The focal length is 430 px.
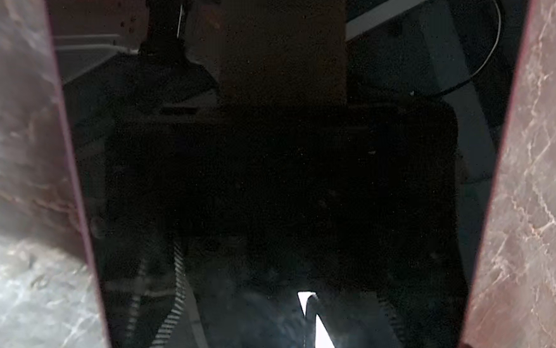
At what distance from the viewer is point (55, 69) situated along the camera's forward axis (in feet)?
0.246

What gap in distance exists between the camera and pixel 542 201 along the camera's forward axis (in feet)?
0.618

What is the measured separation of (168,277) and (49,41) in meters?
0.045

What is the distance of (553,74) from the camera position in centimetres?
14.1

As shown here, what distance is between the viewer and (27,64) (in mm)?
73

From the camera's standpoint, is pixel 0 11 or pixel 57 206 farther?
pixel 57 206

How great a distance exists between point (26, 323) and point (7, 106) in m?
0.055

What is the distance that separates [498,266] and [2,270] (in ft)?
0.644

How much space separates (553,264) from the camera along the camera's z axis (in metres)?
0.233

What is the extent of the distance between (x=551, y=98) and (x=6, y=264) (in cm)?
17.0

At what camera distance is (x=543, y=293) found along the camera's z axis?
0.249 metres

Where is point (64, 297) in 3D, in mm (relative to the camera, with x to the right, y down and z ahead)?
(-51, 27, 106)

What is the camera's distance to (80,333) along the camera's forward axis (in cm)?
11.5

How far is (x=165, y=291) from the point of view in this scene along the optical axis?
0.280 ft

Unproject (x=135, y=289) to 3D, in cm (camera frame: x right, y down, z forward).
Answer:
(-2.7, 2.0, 8.5)
